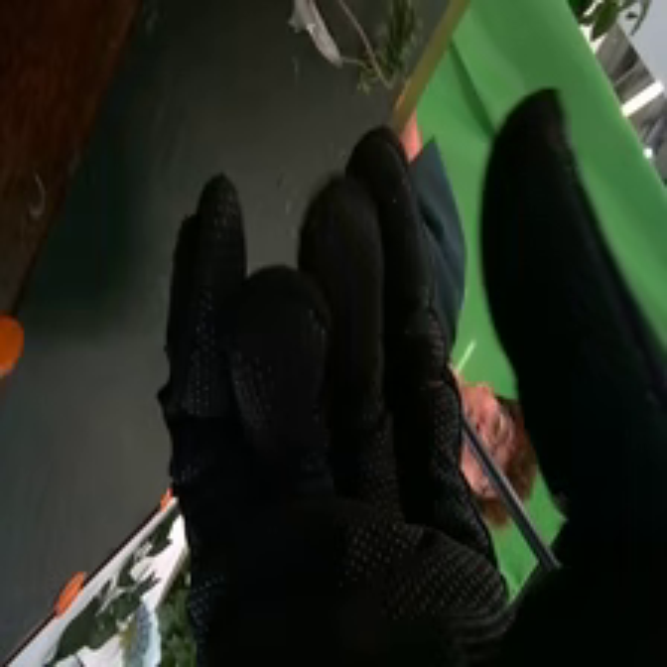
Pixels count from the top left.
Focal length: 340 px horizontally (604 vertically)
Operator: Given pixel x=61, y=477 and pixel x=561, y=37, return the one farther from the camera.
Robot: pixel x=561, y=37
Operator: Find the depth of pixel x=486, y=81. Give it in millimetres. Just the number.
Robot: 1184
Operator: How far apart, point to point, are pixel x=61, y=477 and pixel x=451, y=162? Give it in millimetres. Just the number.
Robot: 1297
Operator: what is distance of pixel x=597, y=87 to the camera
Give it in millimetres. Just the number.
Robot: 1130
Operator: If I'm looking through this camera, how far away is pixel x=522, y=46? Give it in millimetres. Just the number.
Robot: 1128
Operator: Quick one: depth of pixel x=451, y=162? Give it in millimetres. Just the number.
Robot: 1245
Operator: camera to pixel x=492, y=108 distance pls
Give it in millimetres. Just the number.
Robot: 1209
